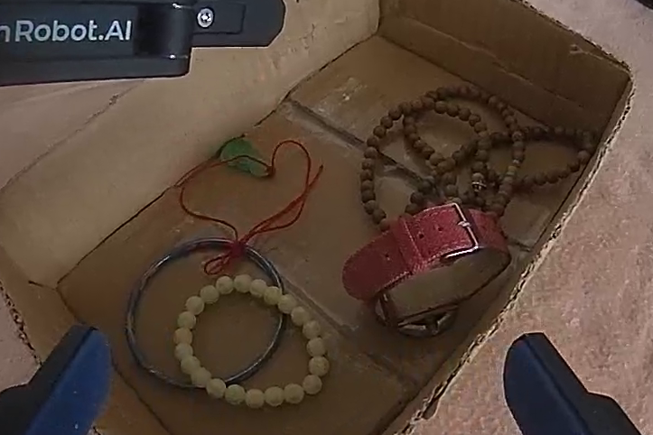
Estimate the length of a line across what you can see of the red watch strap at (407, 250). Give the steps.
True size: about 6.1 cm
Opposite edges: (342, 272), (498, 220)
Size in the image = sqrt((498 - 342)^2 + (272 - 220)^2) = 164 px
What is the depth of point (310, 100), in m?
0.300
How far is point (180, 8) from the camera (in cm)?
10.2
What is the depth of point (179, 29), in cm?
10.4
